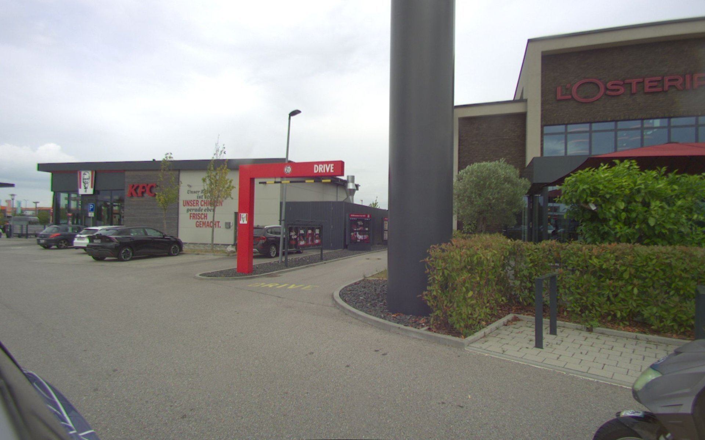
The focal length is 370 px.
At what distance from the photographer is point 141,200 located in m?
28.3

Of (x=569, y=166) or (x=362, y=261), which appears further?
(x=362, y=261)

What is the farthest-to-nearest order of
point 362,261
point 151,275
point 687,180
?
point 362,261 → point 151,275 → point 687,180

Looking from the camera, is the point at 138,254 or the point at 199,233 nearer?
the point at 138,254

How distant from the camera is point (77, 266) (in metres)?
14.5

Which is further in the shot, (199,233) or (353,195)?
(353,195)

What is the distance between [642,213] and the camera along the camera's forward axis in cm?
543

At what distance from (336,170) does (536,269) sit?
583 cm

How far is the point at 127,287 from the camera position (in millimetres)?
9096

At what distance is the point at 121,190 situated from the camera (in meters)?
29.2

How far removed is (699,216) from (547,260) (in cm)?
224

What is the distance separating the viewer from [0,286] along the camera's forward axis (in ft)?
30.9

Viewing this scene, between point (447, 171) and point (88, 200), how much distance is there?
3362 centimetres

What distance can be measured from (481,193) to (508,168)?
0.94 m

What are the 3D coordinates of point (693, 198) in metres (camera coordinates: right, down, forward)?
(4.82, -0.27, 5.10)

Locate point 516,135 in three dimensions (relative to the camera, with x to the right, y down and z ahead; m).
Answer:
(7.74, -3.71, 16.78)

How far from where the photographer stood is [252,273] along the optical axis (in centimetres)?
1097

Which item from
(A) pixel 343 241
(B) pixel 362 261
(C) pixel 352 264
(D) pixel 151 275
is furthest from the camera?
(A) pixel 343 241

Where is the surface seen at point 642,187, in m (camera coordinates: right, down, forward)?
(4.53, -0.47, 5.63)

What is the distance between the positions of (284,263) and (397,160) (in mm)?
8921

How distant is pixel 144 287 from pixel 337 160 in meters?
5.81

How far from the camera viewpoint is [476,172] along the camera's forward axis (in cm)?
965

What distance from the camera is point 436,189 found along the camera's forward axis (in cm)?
631
